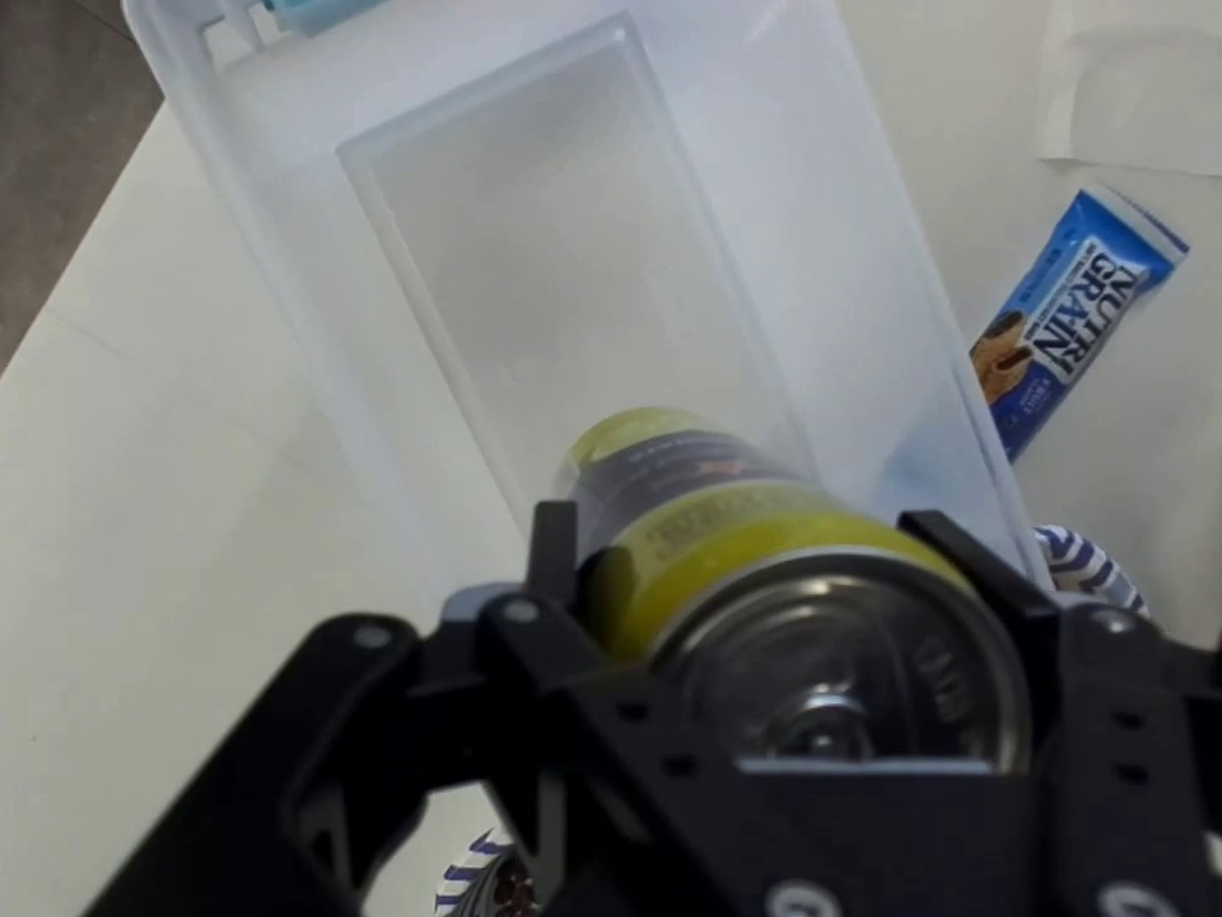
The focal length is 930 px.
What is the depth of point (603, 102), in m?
0.35
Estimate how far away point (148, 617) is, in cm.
37.9
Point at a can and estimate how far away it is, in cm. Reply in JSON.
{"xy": [815, 628], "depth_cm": 12.9}
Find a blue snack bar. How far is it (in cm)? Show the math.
Location: (1109, 256)
Opposite edges: (1019, 284), (1099, 351)
Span in pixels = √((1099 - 1019)² + (351 - 284)²) = 104 px
Actual span ≈ 4.1 cm
Distance = focal length · actual span / span in pixels = 930 · 4.1 / 104 = 36.7 cm
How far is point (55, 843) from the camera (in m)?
0.40
